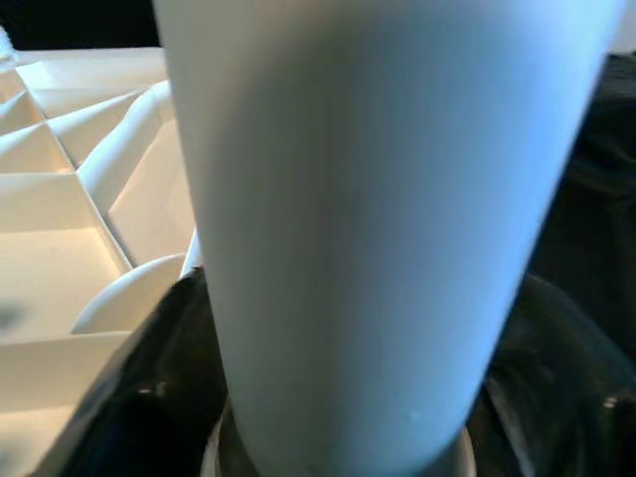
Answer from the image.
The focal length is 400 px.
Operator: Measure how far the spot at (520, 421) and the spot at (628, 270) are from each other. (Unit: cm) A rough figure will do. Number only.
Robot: 18
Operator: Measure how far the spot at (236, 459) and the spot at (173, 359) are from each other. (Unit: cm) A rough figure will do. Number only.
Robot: 2
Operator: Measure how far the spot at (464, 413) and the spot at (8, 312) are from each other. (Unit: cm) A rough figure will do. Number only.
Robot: 18
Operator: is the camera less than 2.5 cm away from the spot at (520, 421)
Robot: No
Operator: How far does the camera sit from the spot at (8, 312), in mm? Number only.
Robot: 160
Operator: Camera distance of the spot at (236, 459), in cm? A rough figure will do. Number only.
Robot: 6
